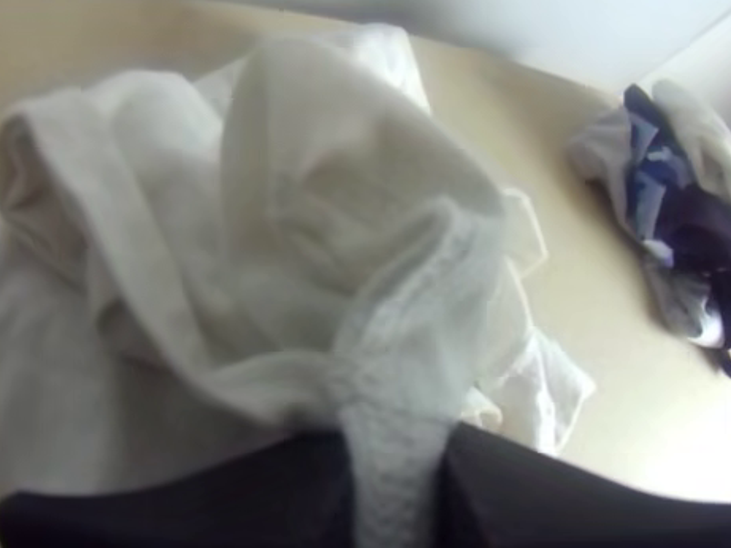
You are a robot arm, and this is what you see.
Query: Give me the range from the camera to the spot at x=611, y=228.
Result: Maybe 49.5 centimeters.
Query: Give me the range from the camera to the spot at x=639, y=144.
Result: Maybe 48.6 centimeters.
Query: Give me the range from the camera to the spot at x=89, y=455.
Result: Maybe 17.2 centimeters.
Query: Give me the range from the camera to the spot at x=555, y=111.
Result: Maybe 53.7 centimeters.
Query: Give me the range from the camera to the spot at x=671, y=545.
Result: Maybe 3.4 centimeters.
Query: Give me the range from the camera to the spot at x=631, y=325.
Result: Maybe 44.3 centimeters.
